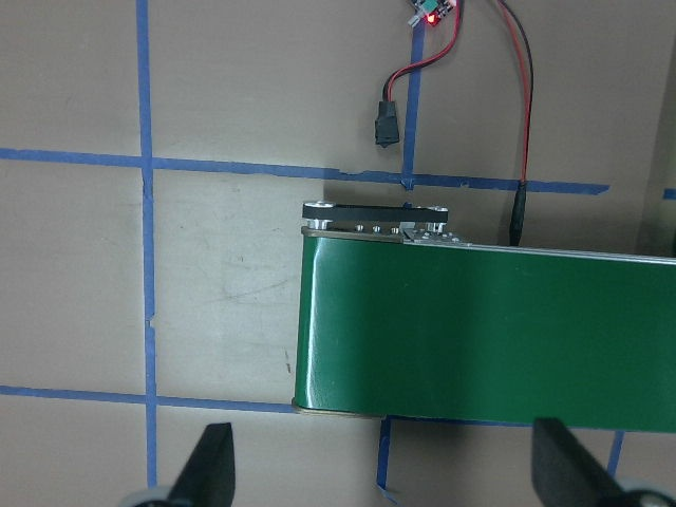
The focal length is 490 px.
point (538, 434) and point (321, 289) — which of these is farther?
point (321, 289)

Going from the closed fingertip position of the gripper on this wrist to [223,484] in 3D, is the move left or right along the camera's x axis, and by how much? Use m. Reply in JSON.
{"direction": "left", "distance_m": 0.044}

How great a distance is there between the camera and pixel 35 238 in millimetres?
464

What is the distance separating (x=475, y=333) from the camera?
15.74 inches

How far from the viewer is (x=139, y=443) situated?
20.02 inches

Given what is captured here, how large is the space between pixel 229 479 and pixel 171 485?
0.45 metres

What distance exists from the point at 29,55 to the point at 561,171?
0.49 metres

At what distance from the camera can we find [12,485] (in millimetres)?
521

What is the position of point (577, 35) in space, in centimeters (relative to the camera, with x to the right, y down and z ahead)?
(20.4, -19.0, 42.2)

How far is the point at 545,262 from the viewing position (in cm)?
38.9

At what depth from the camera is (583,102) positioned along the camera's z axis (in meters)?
0.43

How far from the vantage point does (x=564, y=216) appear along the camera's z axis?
1.492 feet

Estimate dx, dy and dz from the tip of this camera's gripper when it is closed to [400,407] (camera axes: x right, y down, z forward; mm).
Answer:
(38, 70, 252)

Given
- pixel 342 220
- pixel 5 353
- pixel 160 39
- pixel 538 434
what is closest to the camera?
pixel 538 434

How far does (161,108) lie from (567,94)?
0.36 meters

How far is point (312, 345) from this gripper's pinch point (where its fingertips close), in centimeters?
24.6

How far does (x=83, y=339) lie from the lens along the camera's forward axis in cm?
48.5

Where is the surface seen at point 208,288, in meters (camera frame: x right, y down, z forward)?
(-0.128, 0.032, 0.473)

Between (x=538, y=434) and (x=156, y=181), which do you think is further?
(x=156, y=181)

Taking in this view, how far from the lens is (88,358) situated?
0.49 m

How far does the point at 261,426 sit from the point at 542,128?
0.40 metres

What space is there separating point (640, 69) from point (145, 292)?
1.627ft

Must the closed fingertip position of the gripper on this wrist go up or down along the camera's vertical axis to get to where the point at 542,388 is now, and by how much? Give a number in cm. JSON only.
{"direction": "down", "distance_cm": 5.3}

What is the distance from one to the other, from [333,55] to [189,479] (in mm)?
387

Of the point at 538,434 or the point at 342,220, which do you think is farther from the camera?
the point at 342,220

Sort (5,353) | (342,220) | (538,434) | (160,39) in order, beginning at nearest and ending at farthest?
(538,434) < (342,220) < (160,39) < (5,353)

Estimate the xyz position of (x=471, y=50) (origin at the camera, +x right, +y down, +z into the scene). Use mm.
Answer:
(113, -178, 425)
